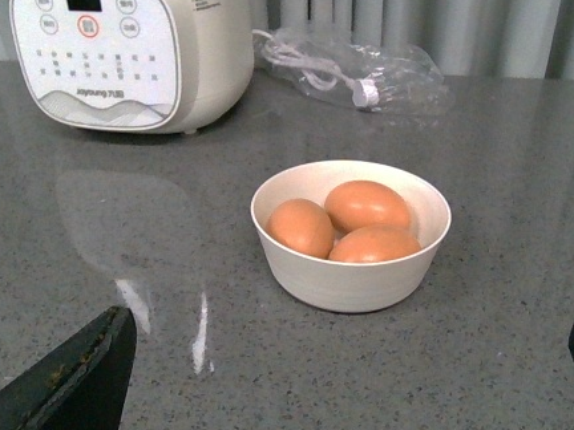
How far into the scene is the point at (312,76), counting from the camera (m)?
about 0.630 metres
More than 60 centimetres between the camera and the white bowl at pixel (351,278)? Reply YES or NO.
NO
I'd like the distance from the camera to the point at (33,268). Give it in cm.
about 34.5 centimetres
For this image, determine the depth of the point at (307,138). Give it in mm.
about 521 millimetres
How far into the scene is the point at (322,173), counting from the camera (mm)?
about 363 millimetres
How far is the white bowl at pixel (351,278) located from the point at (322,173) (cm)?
about 10.6 centimetres
